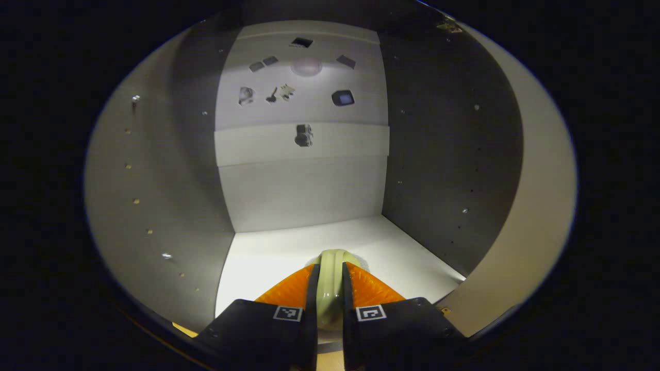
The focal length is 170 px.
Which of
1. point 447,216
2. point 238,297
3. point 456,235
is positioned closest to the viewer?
point 238,297

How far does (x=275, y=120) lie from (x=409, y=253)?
1.204 ft

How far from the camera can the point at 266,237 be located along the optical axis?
30.7cm

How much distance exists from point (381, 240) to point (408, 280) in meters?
0.12

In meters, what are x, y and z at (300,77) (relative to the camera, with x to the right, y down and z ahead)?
(-0.057, -0.253, 0.257)

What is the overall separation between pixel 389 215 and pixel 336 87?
1.143 ft

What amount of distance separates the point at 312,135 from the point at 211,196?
0.22 metres

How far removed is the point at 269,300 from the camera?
0.225 ft

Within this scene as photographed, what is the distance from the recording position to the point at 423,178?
0.26 m

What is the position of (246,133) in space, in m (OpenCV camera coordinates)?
(-0.151, -0.114, 0.260)

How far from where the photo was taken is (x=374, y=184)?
370mm

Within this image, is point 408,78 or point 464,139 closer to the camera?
point 464,139

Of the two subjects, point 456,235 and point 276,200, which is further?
point 276,200

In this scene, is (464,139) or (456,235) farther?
(456,235)

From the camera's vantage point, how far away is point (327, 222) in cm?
36.7

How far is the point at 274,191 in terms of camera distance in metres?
0.31

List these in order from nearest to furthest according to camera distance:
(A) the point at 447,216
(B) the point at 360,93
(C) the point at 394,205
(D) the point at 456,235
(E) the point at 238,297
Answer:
(E) the point at 238,297, (D) the point at 456,235, (A) the point at 447,216, (B) the point at 360,93, (C) the point at 394,205

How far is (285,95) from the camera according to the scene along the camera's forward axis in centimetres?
26.3

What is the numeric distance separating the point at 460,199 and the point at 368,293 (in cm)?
20.3

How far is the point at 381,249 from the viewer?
0.881ft

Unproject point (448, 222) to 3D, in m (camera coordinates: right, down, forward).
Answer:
(0.189, 0.061, 0.205)

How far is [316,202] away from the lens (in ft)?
1.13

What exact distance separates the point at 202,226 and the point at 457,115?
408mm
